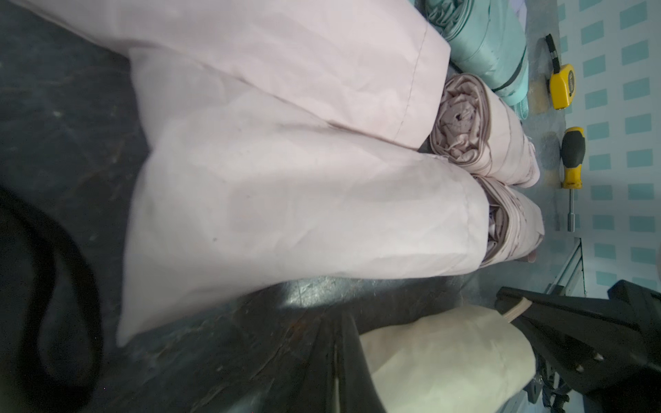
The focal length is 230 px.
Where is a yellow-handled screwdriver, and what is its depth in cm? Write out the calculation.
Location: (572, 148)
Opposite edges: (573, 127), (573, 231)
Span in the image = 231 - 127 = 104 px
True span ≈ 18.0 cm
Depth = focal length × true span / span in the image = 230 × 18.0 / 104 = 39.8 cm
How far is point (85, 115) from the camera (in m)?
0.07
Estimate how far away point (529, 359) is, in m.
0.15
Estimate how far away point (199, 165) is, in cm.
5.7
